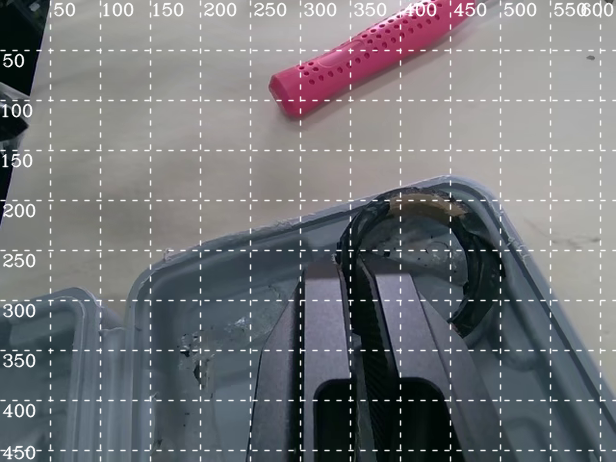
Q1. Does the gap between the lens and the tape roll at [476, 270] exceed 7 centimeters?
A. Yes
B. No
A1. A

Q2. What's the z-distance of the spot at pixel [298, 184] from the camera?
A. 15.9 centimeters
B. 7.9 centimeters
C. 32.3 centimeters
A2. A

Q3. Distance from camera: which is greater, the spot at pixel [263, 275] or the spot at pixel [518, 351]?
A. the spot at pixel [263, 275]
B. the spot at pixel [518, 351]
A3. A

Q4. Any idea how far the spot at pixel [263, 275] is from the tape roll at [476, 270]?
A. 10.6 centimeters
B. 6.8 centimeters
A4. B

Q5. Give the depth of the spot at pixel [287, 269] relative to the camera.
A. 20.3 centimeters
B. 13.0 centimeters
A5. B

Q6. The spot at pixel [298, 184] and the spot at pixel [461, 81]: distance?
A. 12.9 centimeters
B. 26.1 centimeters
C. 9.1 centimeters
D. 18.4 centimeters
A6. C

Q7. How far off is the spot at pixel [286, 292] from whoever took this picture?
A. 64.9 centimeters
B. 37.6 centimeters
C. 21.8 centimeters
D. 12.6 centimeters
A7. D

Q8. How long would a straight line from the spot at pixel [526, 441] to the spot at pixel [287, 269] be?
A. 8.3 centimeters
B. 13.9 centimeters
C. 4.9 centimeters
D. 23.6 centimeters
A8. A

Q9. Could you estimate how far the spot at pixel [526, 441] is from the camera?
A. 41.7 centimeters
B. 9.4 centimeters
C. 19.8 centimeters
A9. B

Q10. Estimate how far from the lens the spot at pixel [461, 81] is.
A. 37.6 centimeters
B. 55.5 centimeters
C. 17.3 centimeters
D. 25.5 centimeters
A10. C

